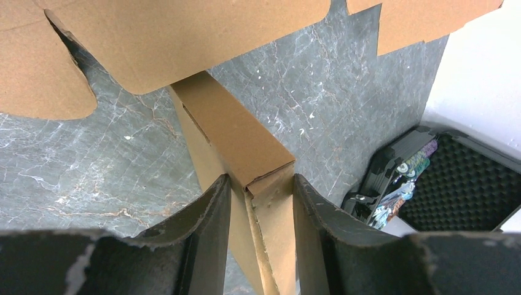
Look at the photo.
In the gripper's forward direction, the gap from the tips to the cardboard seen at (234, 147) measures 0.007 meters.
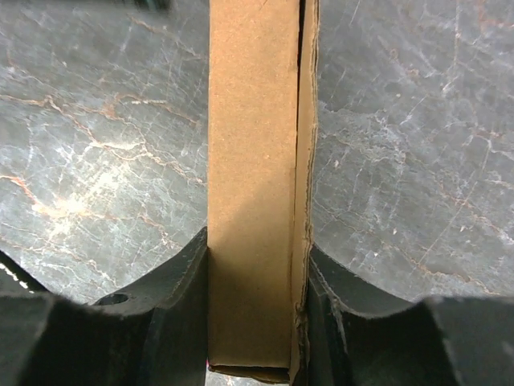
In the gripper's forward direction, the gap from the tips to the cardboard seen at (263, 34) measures 0.029 meters.
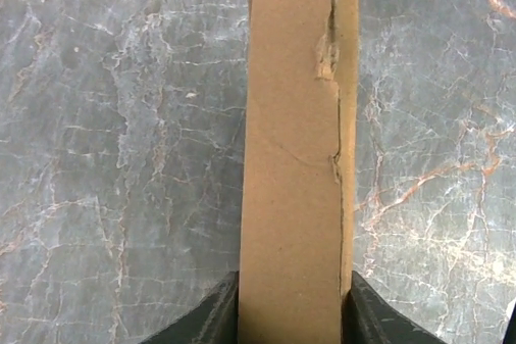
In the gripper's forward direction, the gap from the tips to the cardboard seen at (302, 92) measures 0.019 meters.
